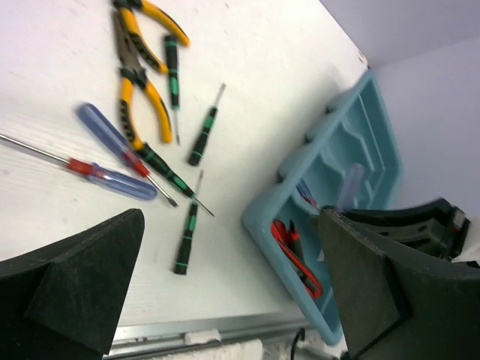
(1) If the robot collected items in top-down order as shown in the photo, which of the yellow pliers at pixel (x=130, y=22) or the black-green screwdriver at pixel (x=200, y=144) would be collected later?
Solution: the black-green screwdriver
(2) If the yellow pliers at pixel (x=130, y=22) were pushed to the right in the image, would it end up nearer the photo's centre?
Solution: yes
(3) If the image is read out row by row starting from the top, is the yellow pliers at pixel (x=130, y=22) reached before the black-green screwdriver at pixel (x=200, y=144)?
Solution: yes
